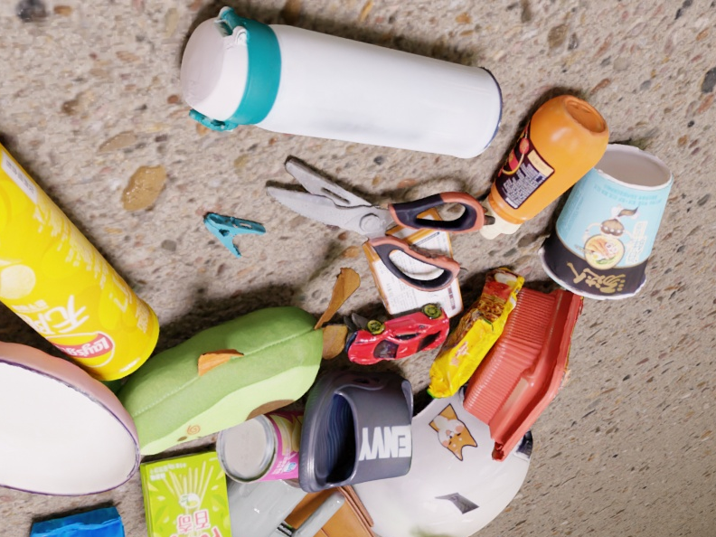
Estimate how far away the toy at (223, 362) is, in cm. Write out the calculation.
Opposite edges: (116, 394), (356, 288)
Physical size across the line of sight ≈ 22.6 cm
Size in the image = √((356 − 116)² + (394 − 288)²) = 262 px
Focal length ≈ 830 px
Distance from the camera = focal length × physical size / size in the image = 830 × 22.6 / 262 = 71.6 cm
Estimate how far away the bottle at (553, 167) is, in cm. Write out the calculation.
Opposite edges: (591, 105), (482, 236)
Physical size across the line of sight ≈ 14.9 cm
Size in the image = √((591 − 482)² + (236 − 105)²) = 170 px
Distance from the camera = focal length × physical size / size in the image = 830 × 14.9 / 170 = 72.7 cm
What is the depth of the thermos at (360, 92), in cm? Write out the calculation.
Opposite edges: (181, 57), (497, 132)
Physical size across the line of sight ≈ 21.6 cm
Size in the image = √((497 − 181)² + (132 − 57)²) = 325 px
Distance from the camera = focal length × physical size / size in the image = 830 × 21.6 / 325 = 55.2 cm
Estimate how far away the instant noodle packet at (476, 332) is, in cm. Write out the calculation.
Opposite edges: (513, 271), (433, 398)
Physical size across the line of sight ≈ 15.8 cm
Size in the image = √((513 − 433)² + (398 − 271)²) = 150 px
Distance from the camera = focal length × physical size / size in the image = 830 × 15.8 / 150 = 87.4 cm
